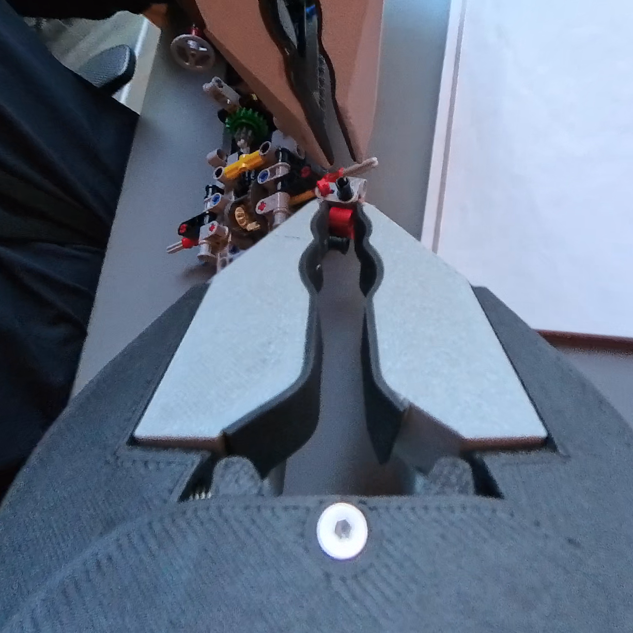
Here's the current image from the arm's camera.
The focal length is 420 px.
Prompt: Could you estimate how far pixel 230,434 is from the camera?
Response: About 6.9 centimeters.

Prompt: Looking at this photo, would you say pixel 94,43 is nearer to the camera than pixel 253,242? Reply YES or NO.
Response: NO.

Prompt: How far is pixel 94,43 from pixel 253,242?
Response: Estimated: 319.9 centimeters.

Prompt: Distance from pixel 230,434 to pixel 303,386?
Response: 1.4 centimeters or so.

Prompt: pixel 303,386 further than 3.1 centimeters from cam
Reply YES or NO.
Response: YES.

